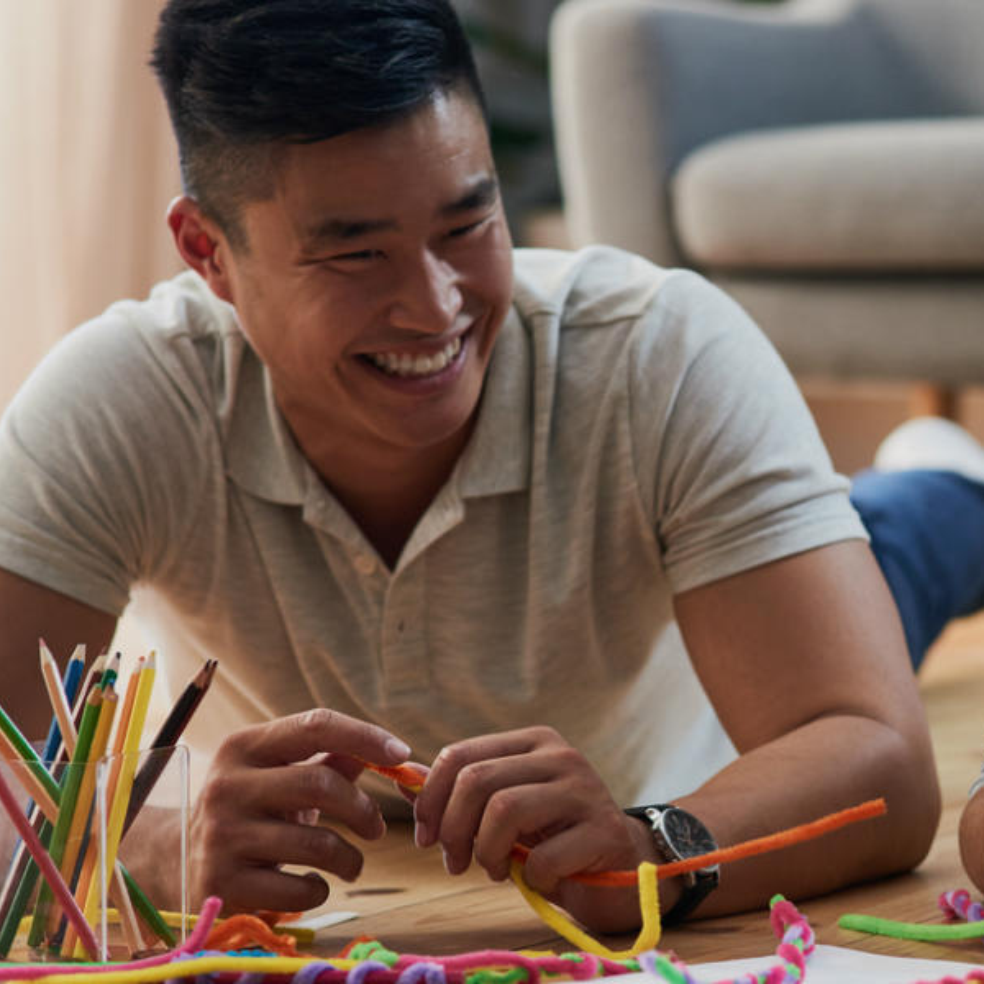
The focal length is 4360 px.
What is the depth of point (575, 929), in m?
2.137
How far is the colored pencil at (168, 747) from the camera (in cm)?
209.4
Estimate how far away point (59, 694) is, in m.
2.071
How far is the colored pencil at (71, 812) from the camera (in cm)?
205.7
